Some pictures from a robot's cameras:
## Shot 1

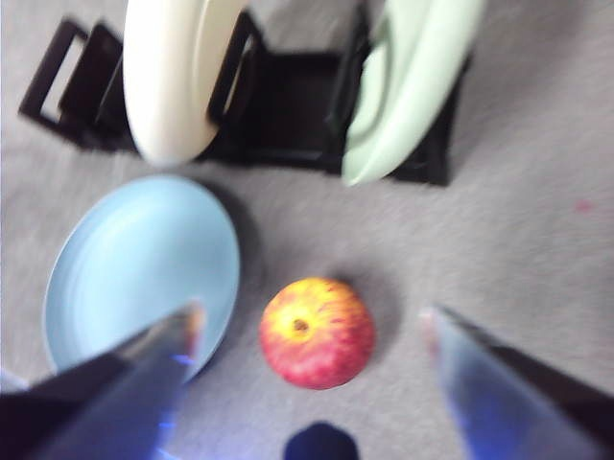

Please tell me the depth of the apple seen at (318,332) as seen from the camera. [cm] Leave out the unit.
25.6

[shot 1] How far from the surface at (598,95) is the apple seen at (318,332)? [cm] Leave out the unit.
25.8

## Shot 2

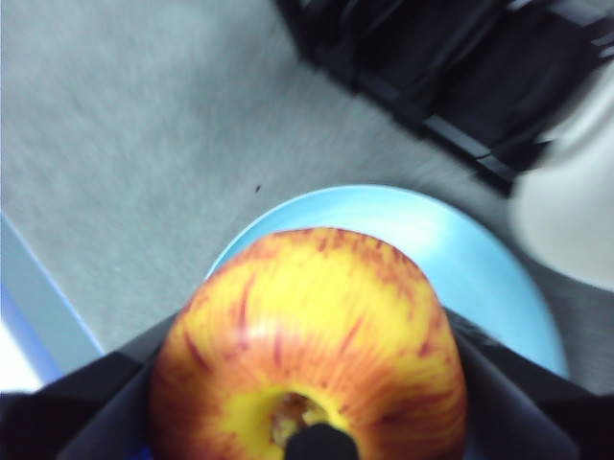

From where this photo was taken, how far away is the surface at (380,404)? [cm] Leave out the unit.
8.0

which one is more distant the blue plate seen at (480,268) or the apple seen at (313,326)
blue plate

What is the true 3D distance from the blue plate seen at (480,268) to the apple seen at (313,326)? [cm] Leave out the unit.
17.9

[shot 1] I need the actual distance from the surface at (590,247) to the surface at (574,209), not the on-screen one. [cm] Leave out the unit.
2.8

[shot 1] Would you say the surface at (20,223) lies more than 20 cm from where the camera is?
Yes

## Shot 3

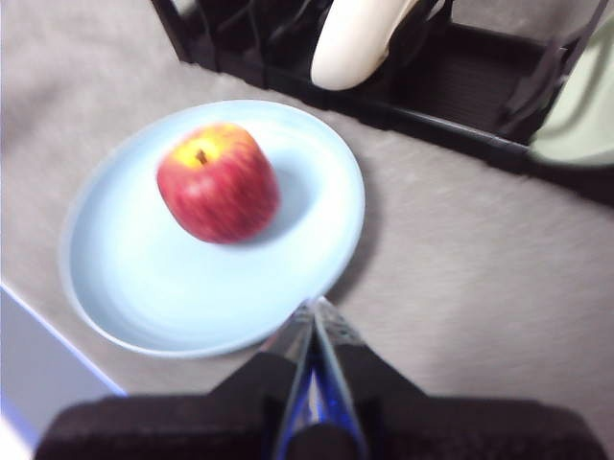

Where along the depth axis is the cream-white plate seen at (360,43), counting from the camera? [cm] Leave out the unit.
24.1

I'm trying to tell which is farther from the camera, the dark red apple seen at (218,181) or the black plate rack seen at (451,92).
black plate rack

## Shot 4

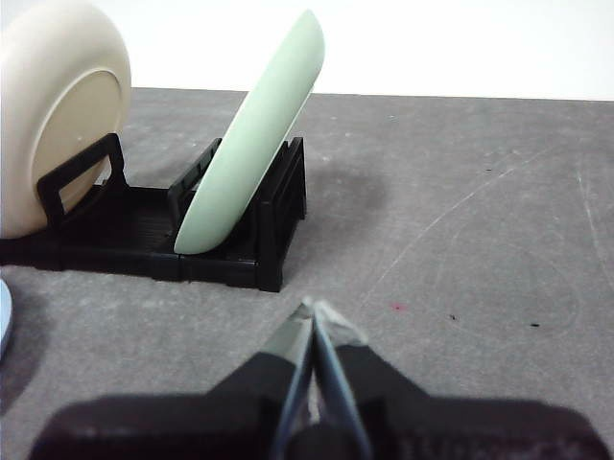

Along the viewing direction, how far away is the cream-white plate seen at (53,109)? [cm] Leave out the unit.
29.1

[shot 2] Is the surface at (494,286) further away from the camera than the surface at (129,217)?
No

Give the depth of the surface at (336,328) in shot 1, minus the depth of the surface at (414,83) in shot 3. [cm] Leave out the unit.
-8.9

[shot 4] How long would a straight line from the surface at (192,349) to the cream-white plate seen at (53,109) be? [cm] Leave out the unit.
18.5

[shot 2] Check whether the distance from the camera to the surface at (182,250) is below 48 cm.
Yes

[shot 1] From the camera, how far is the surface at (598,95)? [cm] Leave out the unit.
30.8

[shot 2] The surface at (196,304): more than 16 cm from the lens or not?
No

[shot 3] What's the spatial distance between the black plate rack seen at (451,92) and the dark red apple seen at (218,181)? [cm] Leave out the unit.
20.3

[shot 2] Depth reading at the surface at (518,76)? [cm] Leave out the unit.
25.7

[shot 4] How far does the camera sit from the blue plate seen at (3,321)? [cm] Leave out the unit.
26.5

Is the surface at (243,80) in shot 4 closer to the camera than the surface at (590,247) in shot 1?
No

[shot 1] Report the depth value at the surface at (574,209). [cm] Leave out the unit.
29.0

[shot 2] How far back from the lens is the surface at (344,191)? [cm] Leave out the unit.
24.8

